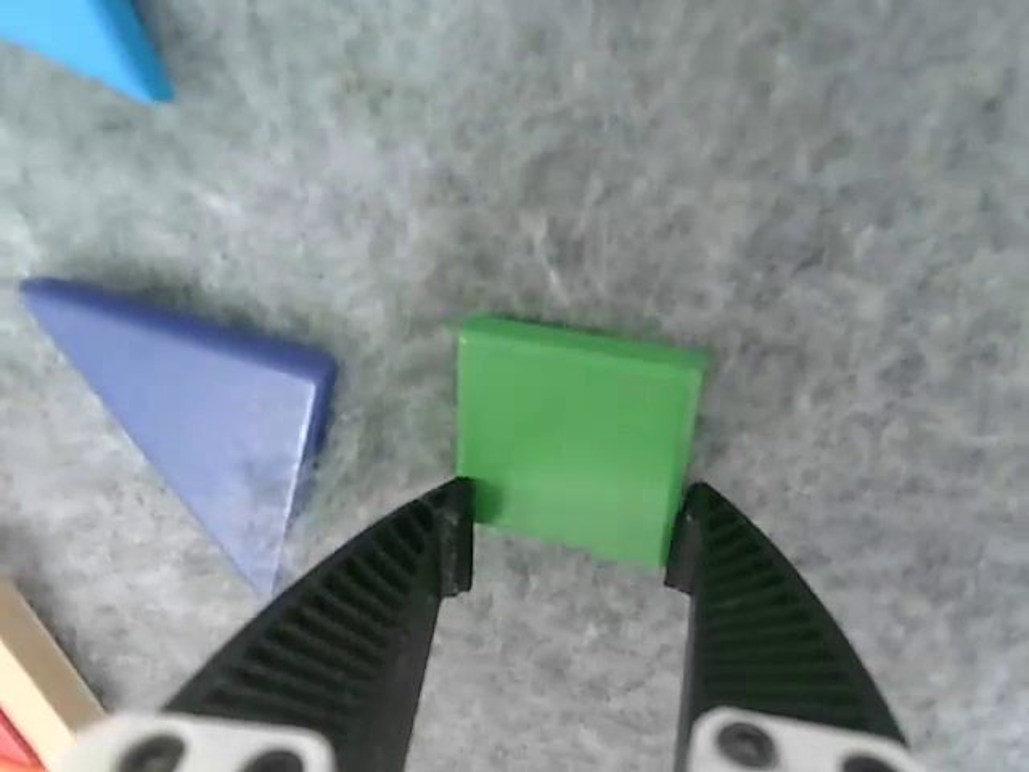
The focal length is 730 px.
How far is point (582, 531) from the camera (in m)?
0.114
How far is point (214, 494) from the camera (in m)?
0.120
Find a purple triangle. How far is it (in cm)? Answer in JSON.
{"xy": [200, 417], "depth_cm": 11.4}
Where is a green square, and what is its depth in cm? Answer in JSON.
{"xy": [579, 438], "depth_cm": 10.7}
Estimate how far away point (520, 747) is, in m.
0.150
